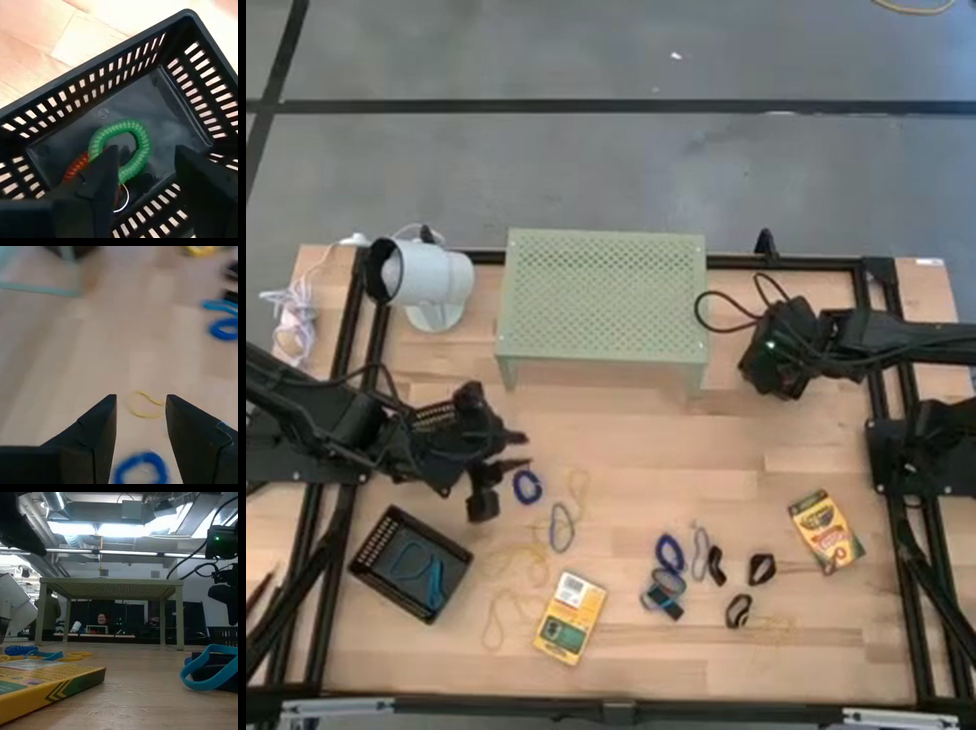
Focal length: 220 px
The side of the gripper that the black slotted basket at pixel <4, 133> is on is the left.
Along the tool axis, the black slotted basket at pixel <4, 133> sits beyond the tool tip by 0.6 inches.
